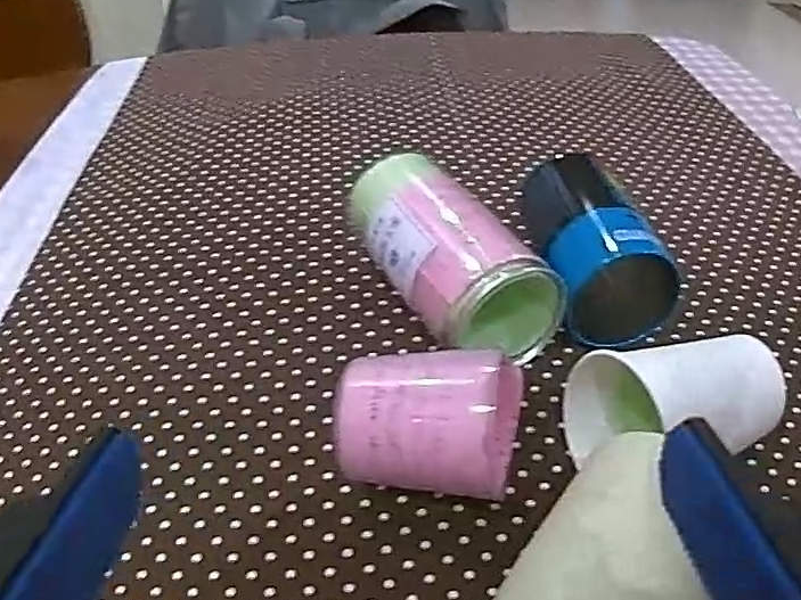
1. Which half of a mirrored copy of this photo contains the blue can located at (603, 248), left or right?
left
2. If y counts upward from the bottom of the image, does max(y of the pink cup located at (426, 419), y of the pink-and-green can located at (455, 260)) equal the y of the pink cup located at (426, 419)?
no
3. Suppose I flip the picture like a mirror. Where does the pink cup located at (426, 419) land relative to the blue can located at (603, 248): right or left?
right
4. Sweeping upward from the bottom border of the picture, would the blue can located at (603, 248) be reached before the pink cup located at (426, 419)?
no
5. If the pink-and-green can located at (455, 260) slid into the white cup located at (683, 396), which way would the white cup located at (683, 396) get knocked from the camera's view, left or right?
right
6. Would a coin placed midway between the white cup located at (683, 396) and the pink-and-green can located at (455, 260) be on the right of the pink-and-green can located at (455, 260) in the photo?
yes
